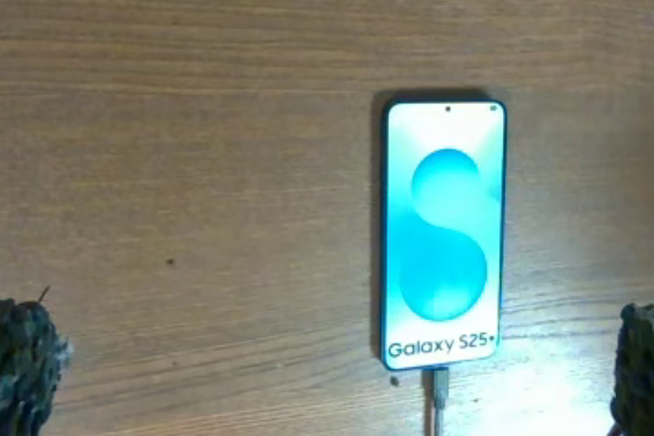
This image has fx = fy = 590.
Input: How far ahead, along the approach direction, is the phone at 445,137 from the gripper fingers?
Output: The phone at 445,137 is 23.1 centimeters ahead.
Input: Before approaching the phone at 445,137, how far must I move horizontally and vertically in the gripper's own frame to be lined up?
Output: You'd move 5.6 centimeters to the right and 7.9 centimeters down.
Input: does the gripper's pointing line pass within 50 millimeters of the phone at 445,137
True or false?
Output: false
